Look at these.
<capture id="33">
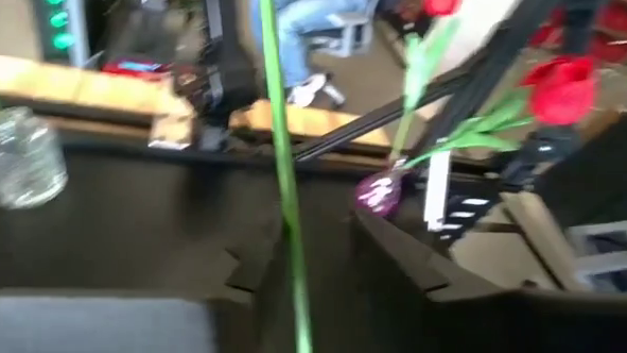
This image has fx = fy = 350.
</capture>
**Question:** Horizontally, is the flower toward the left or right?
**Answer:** right

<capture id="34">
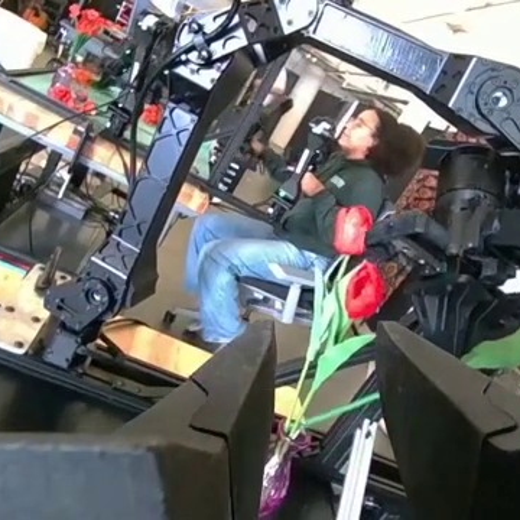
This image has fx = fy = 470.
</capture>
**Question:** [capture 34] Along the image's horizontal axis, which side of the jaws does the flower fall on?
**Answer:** right

